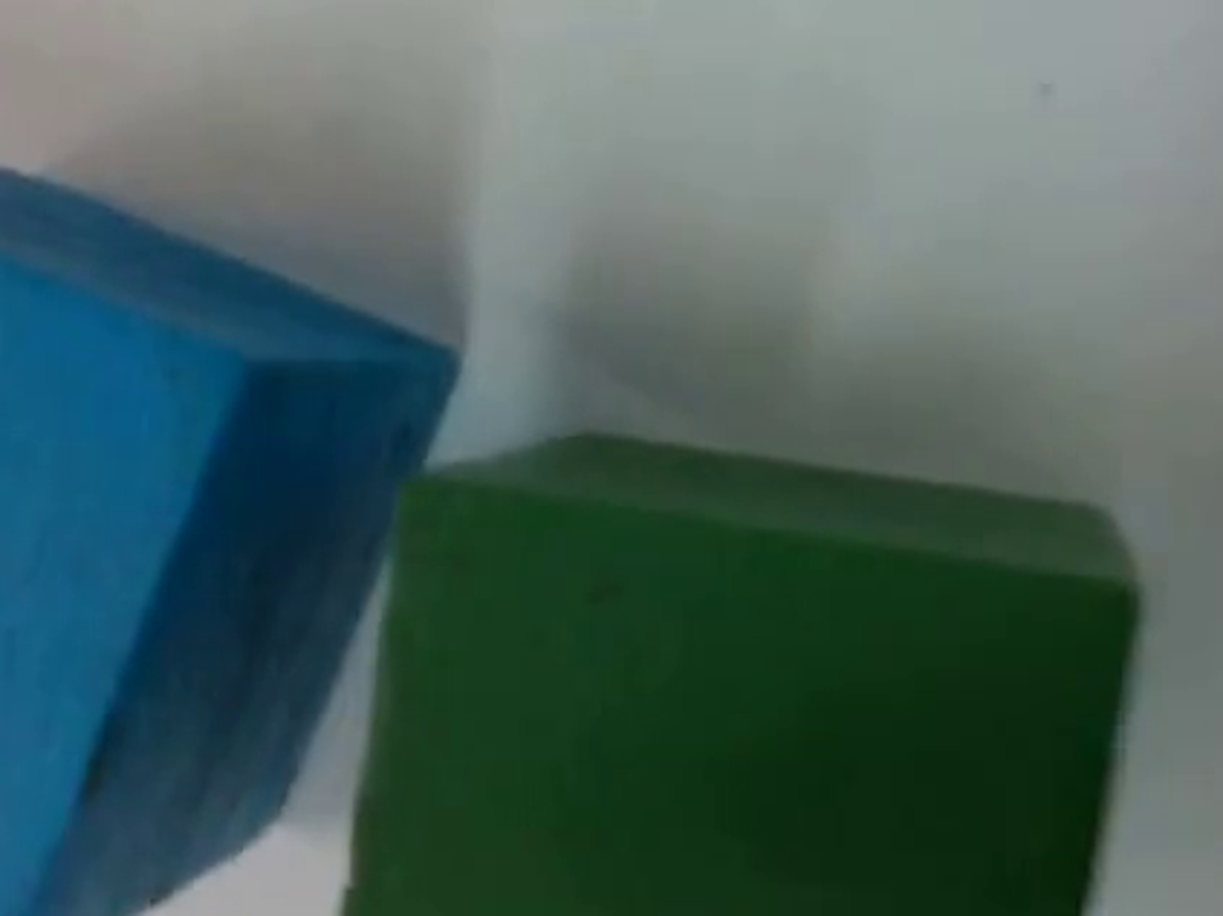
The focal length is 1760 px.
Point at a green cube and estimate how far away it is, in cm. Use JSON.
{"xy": [747, 735], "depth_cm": 11.5}
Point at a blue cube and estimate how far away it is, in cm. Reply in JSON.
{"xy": [125, 458], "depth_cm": 12.3}
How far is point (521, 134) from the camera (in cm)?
17.0
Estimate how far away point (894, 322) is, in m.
0.165
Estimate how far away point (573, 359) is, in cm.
17.0
